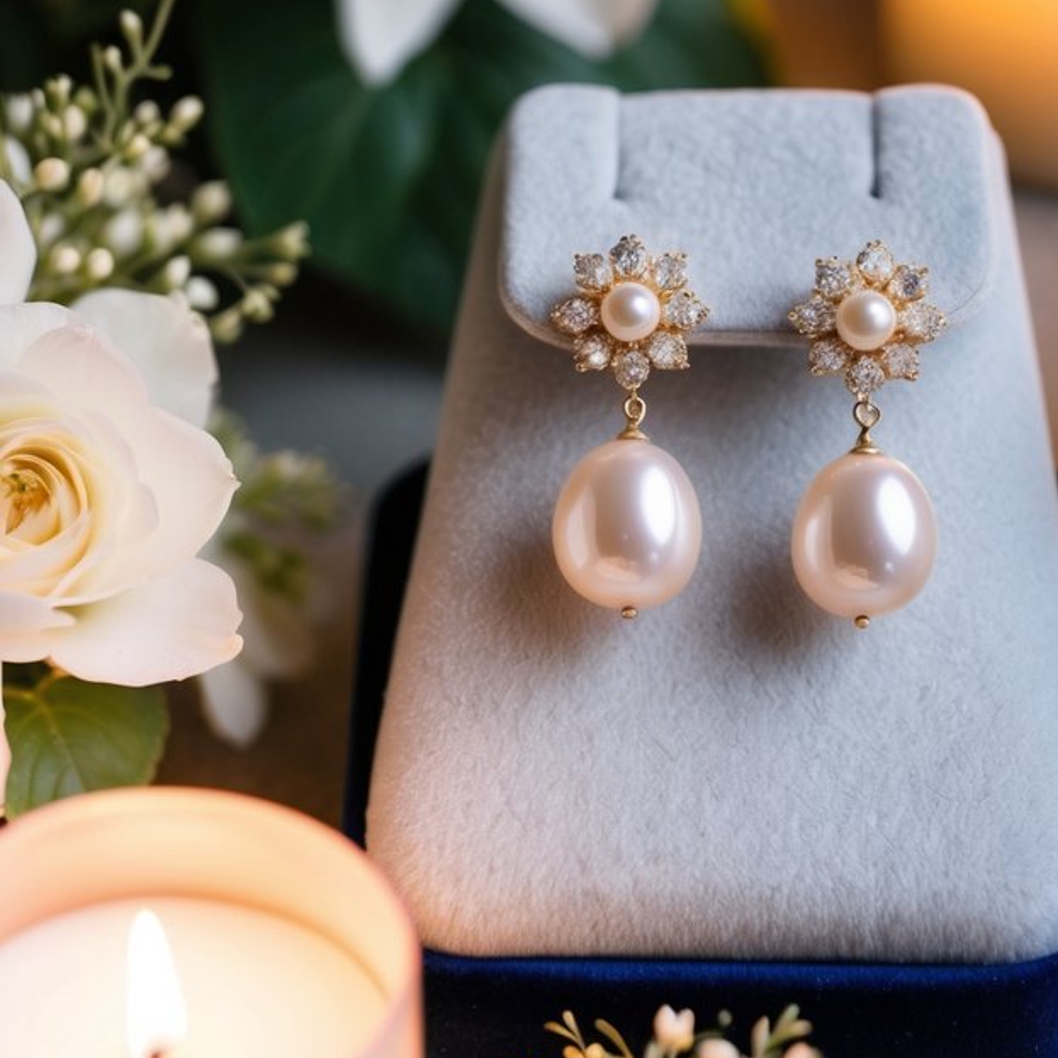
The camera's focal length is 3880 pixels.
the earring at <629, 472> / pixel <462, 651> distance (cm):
2
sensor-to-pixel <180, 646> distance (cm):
30
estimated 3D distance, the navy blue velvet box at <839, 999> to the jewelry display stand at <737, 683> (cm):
3
